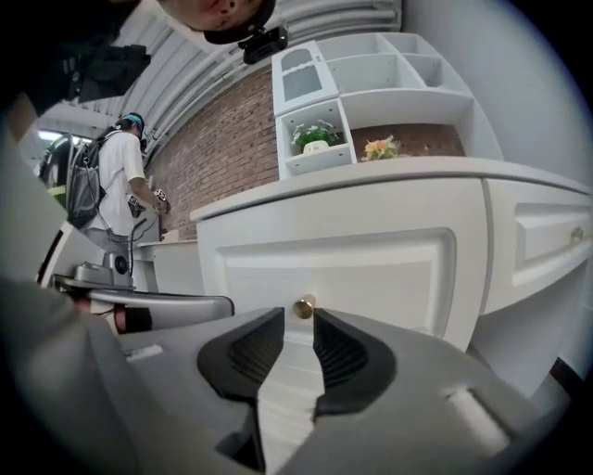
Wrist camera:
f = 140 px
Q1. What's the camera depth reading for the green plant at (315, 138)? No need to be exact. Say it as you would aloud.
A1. fifty-one centimetres

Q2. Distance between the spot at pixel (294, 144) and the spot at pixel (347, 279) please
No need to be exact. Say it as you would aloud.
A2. sixty-two centimetres

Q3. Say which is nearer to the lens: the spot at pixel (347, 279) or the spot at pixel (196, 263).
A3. the spot at pixel (347, 279)

